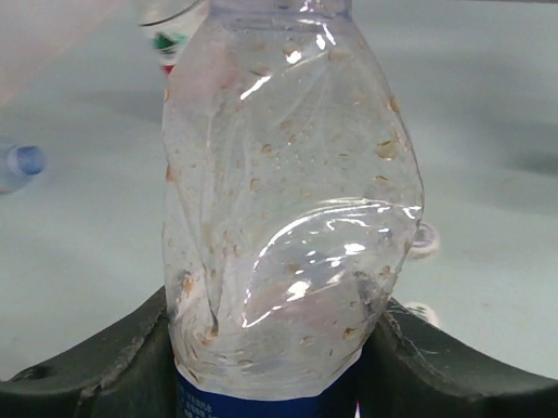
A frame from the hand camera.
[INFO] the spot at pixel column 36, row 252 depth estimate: 43 centimeters
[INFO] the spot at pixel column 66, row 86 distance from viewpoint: 62 centimeters
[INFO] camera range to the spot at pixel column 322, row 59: 8 centimeters
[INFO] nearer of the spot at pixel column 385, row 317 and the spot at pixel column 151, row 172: The spot at pixel column 385, row 317
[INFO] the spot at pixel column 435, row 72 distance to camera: 49 centimeters
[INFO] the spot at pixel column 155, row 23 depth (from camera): 40 centimeters
